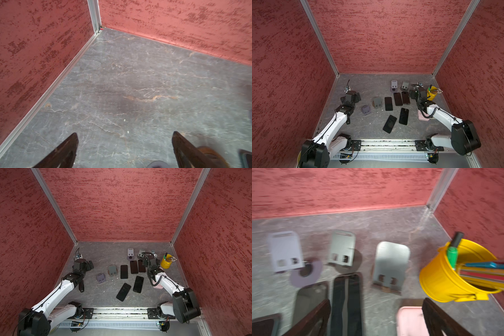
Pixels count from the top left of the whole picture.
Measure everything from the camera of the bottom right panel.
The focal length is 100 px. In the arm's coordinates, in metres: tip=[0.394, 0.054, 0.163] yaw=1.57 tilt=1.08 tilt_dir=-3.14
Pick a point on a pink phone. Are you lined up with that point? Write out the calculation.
Pink phone: at (409, 321)
Where the gripper would land if lowered straight down: (374, 314)
Offset right in the picture ≈ 0.069 m
Offset up in the picture ≈ -0.013 m
Picture right, in the arm's axes = (cos(yaw), sin(yaw)) = (cos(1.57), sin(1.57)) = (0.001, 1.000)
Picture up, in the arm's axes = (-sin(yaw), cos(yaw)) = (-1.000, 0.001)
Move = offset right × picture right + offset up × picture up = 0.069 × (0.001, 1.000) + (-0.013) × (-1.000, 0.001) = (0.013, 0.069) m
Goal = tip + move = (0.394, 0.054) + (0.013, 0.069) = (0.407, 0.123) m
Distance to move = √(0.013² + 0.069²) = 0.070 m
Lined up (within 0.02 m)? 0.070 ≥ 0.02, so no
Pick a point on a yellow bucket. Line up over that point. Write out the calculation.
Yellow bucket: at (443, 276)
Where the gripper would land if lowered straight down: (374, 314)
Offset right in the picture ≈ 0.128 m
Offset up in the picture ≈ 0.051 m
Picture right, in the arm's axes = (cos(yaw), sin(yaw)) = (cos(1.57), sin(1.57)) = (0.001, 1.000)
Picture up, in the arm's axes = (-sin(yaw), cos(yaw)) = (-1.000, 0.001)
Move = offset right × picture right + offset up × picture up = 0.128 × (0.001, 1.000) + 0.051 × (-1.000, 0.001) = (-0.051, 0.128) m
Goal = tip + move = (0.394, 0.054) + (-0.051, 0.128) = (0.343, 0.182) m
Distance to move = √((-0.051)² + 0.128²) = 0.138 m
Lined up to begin with (within 0.02 m)? 0.138 ≥ 0.02, so no
